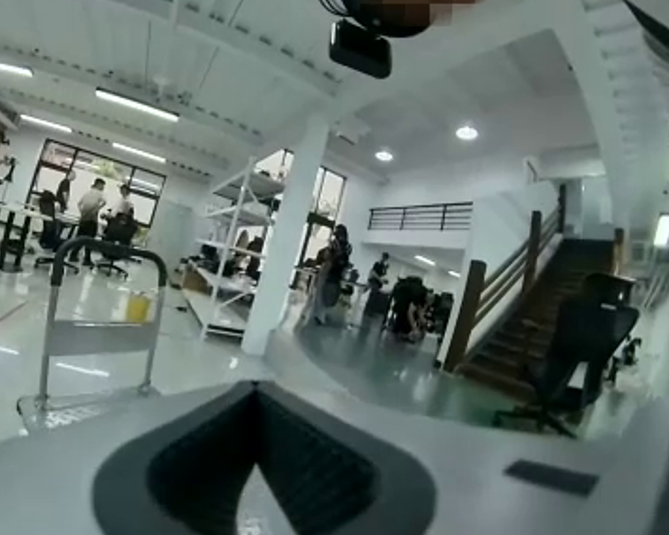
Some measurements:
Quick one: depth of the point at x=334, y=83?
It's 2.61 m away.
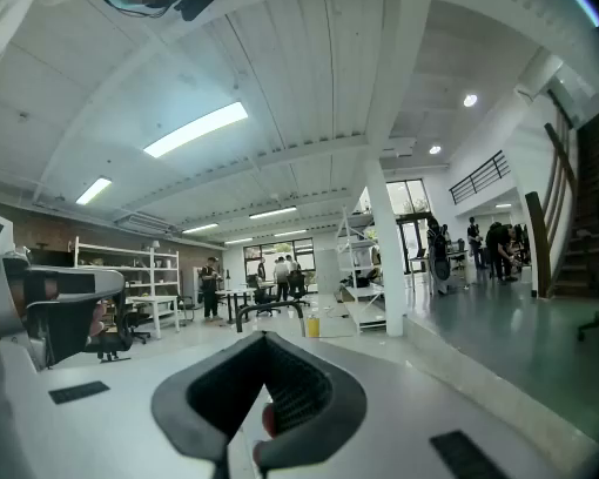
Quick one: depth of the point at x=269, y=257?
It's 4.99 m away.
